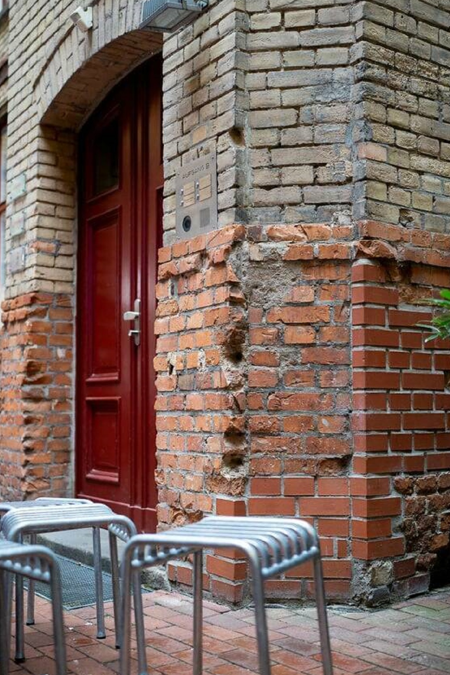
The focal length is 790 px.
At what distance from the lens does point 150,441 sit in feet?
15.8

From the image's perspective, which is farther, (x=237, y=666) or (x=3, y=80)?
(x=3, y=80)

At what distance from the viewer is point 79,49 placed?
5.07m

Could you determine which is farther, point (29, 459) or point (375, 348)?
point (29, 459)

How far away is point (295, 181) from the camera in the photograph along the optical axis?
3.74 meters

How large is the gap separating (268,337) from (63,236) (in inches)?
99.1

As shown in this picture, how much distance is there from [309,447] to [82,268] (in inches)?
105

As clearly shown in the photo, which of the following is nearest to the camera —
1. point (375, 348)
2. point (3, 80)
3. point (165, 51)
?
point (375, 348)

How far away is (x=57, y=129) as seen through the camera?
568cm

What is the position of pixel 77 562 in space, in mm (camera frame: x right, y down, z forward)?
(-836, 1274, 4453)

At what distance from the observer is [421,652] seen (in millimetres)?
2988

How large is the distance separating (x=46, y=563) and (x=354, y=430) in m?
1.83

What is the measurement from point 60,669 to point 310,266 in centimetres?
217

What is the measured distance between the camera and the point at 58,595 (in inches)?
84.2

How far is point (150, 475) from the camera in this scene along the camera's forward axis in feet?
15.7

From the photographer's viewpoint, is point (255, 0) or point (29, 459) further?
point (29, 459)

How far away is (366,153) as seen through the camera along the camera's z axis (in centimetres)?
367

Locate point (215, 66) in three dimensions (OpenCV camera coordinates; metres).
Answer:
(-0.05, -1.33, 3.89)

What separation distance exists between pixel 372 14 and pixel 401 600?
8.99 feet

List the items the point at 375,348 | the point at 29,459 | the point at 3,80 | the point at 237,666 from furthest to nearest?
1. the point at 3,80
2. the point at 29,459
3. the point at 375,348
4. the point at 237,666

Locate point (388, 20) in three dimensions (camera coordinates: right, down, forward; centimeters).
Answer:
(78, -152, 381)

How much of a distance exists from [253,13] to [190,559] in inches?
105

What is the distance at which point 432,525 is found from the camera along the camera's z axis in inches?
151
